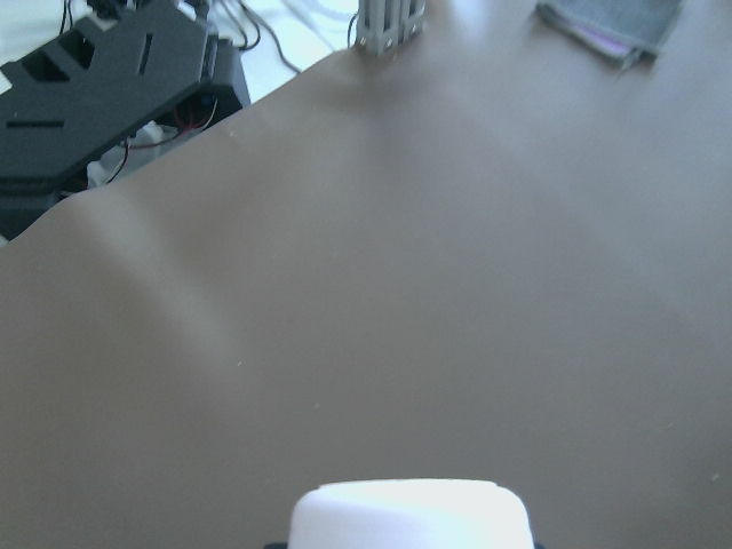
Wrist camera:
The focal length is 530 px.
Depth check: which is nearer the camera, the point at <589, 162> or the point at <710, 506>?
A) the point at <589, 162> B) the point at <710, 506>

B)

I'm trying to tell which is farther from the camera, the point at <731, 81> or the point at <162, 394>.
A) the point at <731, 81> B) the point at <162, 394>

A)

Does the point at <708, 214> lie farther from the camera than the point at <412, 463>?
A) Yes B) No

A)

Taking 240 millimeters as the threshold, is the point at <681, 311> beyond it from the camera?
A) Yes B) No

A)

